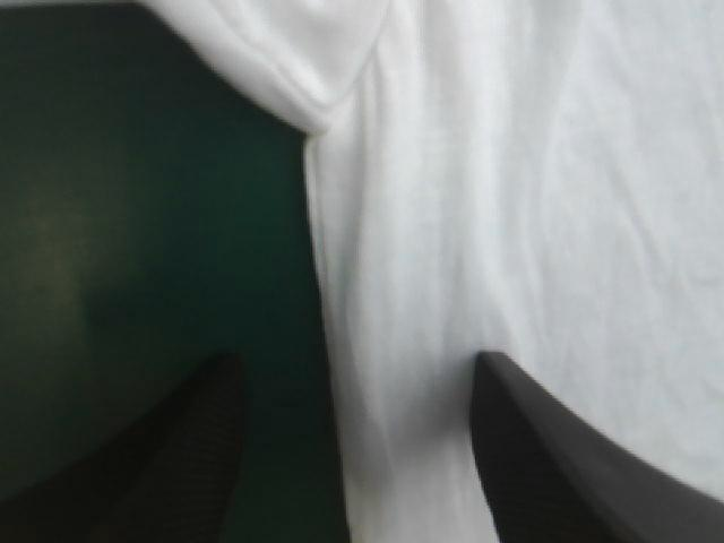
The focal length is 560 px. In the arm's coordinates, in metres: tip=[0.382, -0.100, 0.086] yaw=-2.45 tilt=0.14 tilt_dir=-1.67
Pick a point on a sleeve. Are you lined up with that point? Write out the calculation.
Sleeve: pixel (295, 55)
Spot straight below the gripper: (364, 388)
Offset right in the image ≈ -0.011 m
Offset up in the image ≈ 0.069 m
Image right, in the arm's axes = (cos(yaw), sin(yaw)) = (cos(-2.45), sin(-2.45)) = (-0.770, -0.638)
Image up, in the arm's axes = (-sin(yaw), cos(yaw)) = (0.638, -0.770)
Move = offset right · image right + offset up · image up = -0.011 · (-0.770, -0.638) + 0.069 · (0.638, -0.770) = (0.052, -0.046) m
Goal = tip + move = (0.382, -0.100) + (0.052, -0.046) = (0.434, -0.146) m
Length of the move = √(0.052² + (-0.046)²) = 0.069 m
Lined up (within 0.02 m)? 0.069 ≥ 0.02, so no
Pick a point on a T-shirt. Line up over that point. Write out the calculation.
T-shirt: pixel (514, 157)
Spot straight below the gripper: (364, 388)
Offset right in the image ≈ 0.032 m
Offset up in the image ≈ 0.049 m
Image right, in the arm's axes = (cos(yaw), sin(yaw)) = (cos(-2.45), sin(-2.45)) = (-0.770, -0.638)
Image up, in the arm's axes = (-sin(yaw), cos(yaw)) = (0.638, -0.770)
Move = offset right · image right + offset up · image up = 0.032 · (-0.770, -0.638) + 0.049 · (0.638, -0.770) = (0.007, -0.058) m
Goal = tip + move = (0.382, -0.100) + (0.007, -0.058) = (0.389, -0.158) m
Length of the move = √(0.007² + (-0.058)²) = 0.058 m
Lined up to begin with (within 0.02 m)? 0.058 ≥ 0.02, so no
